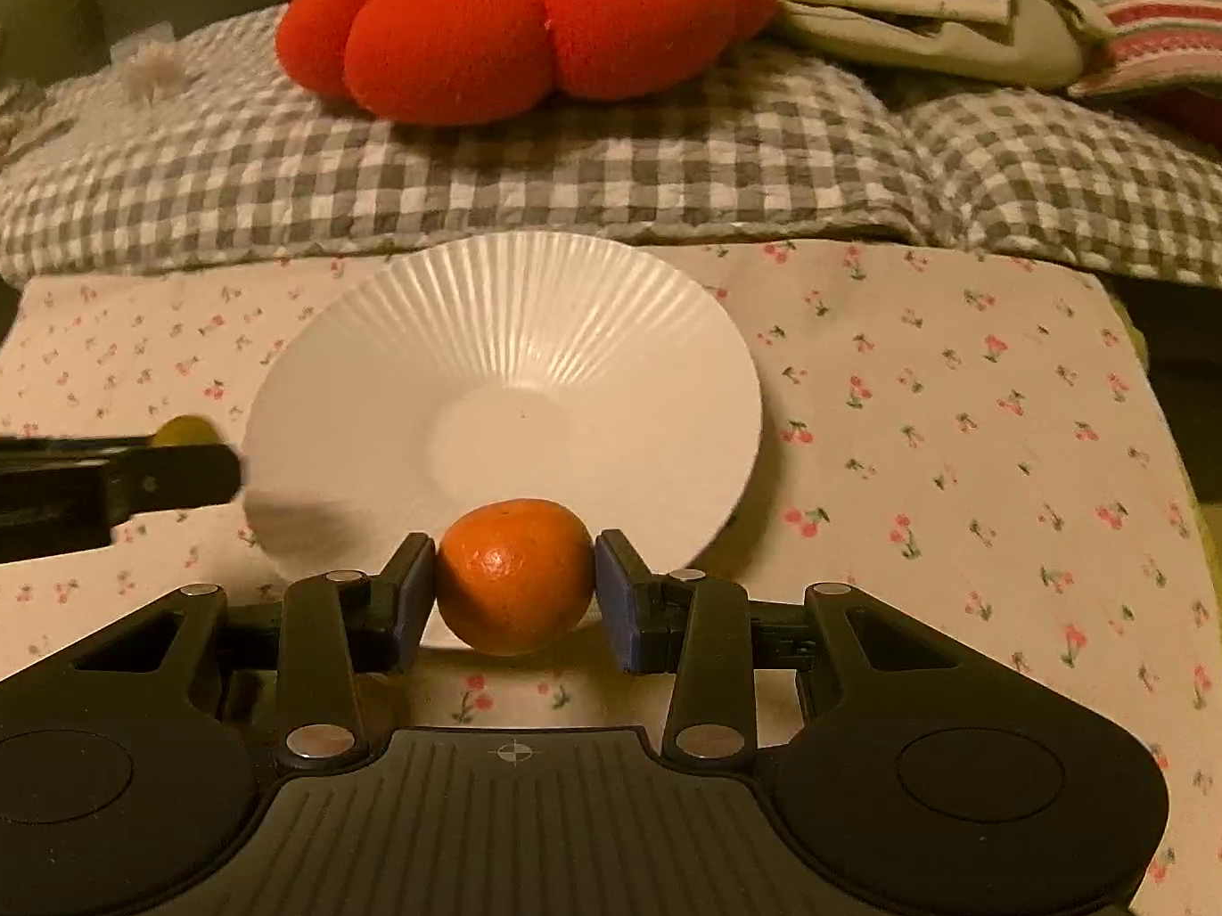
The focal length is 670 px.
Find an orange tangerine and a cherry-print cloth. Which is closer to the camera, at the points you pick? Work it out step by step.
Orange tangerine: pixel (514, 576), depth ≈ 12.1 cm
Cherry-print cloth: pixel (963, 413), depth ≈ 26.2 cm
Comparison: 12.1 < 26.2
Answer: orange tangerine
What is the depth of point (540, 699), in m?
0.216
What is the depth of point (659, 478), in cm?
24.7
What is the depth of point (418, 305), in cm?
32.8
